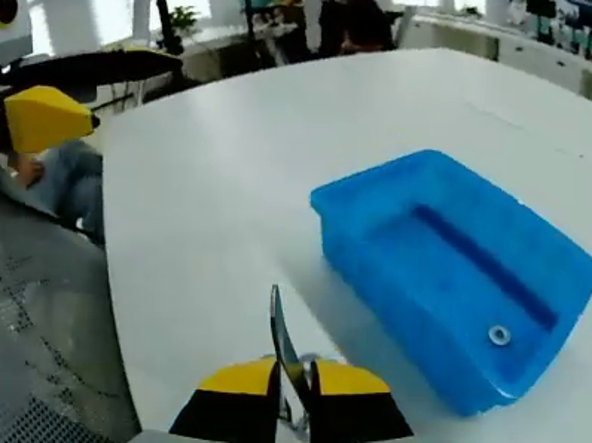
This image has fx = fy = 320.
Query: Tell me how far it is between pixel column 280, row 131 and pixel column 219, row 75. Answer in cm. A rough figure will do. Spell it out.
Result: Two hundred sixty centimetres
Query: What distance is pixel column 461, row 250 from the camera at? Answer in cm. A rough figure will do. Spell it out.
Result: Twenty-two centimetres
Query: how far away is pixel column 219, row 75 from the camera in this shot
Answer in cm. A rough figure will do. Spell it out.
Result: Two hundred sixty centimetres
Query: For this image, determine the depth of pixel column 466, row 306. Answer in cm. A rough figure will do. Spell it out.
Result: Eighteen centimetres
Query: Along the viewing direction, how far away is pixel column 275, row 46? Answer in cm. A rough figure will do. Spell it out.
Result: Two hundred two centimetres
